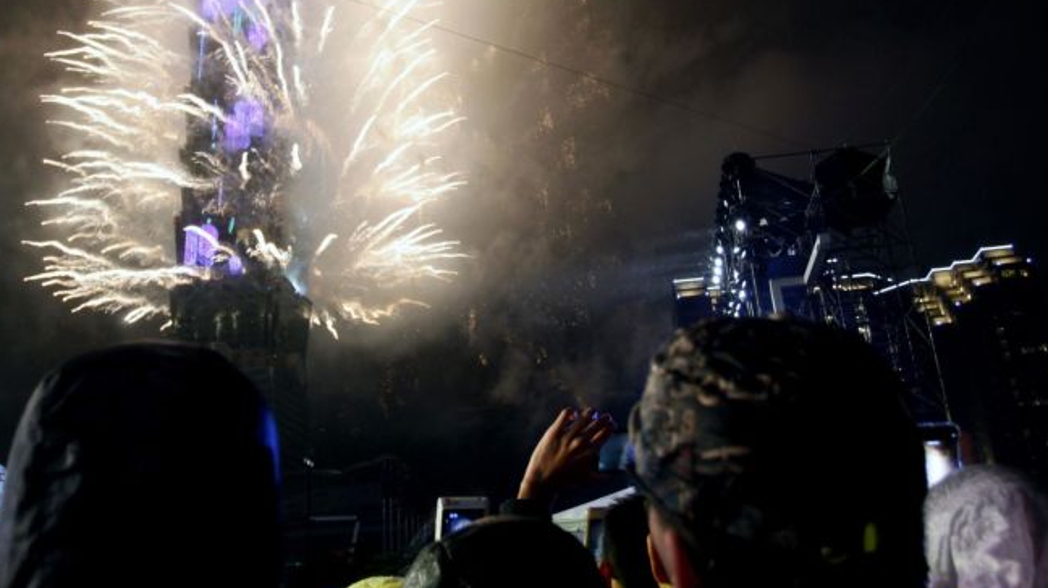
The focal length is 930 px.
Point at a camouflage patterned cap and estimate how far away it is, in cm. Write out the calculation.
Location: (778, 438)
Edge pixels: (641, 398), (922, 480)
Span in the image = √((922 - 641)² + (480 - 398)²) = 293 px
Actual span ≈ 23.4 cm
Depth = focal length · actual span / span in the image = 930 · 23.4 / 293 = 74.3 cm
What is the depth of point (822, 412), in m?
0.740
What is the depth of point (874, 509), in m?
0.735
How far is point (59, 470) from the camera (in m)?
0.741
